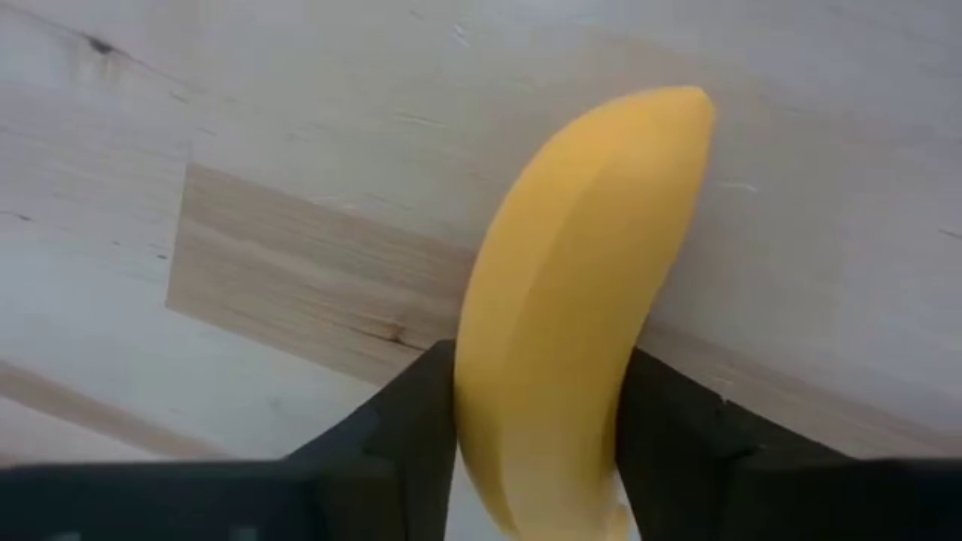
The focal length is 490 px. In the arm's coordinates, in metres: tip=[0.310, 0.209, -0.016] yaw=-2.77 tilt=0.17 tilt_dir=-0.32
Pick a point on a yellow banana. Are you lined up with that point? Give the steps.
Yellow banana: at (579, 302)
Where the gripper would land: (528, 355)
Gap right in the image ≈ 0.009 m
Gap up in the image ≈ 0.020 m
Image right, in the arm's axes = (cos(yaw), sin(yaw)) = (cos(-2.77), sin(-2.77)) = (-0.932, -0.363)
Image up, in the arm's axes = (-sin(yaw), cos(yaw)) = (0.363, -0.932)
Move = gap right · image right + gap up · image up = 0.009 · (-0.932, -0.363) + 0.020 · (0.363, -0.932) = (-0.001, -0.022) m
Target = tip + move = (0.310, 0.209) + (-0.001, -0.022) = (0.309, 0.187) m
Length of the move = √((-0.001)² + (-0.022)²) = 0.022 m
Lined up (within 0.02 m)? 0.022 ≥ 0.02, so no
